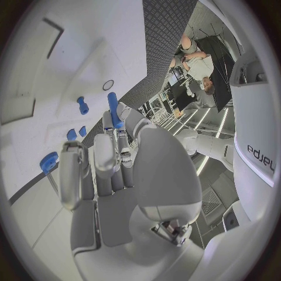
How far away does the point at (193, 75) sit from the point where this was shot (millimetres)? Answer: Close to 984 millimetres.
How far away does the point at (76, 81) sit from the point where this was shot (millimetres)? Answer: Close to 69 millimetres.
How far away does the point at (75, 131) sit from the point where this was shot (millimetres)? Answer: Close to 147 millimetres.
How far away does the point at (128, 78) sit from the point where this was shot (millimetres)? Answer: Close to 154 millimetres.
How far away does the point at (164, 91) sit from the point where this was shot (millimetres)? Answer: Close to 2520 millimetres.
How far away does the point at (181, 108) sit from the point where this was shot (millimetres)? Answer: Close to 2279 millimetres.
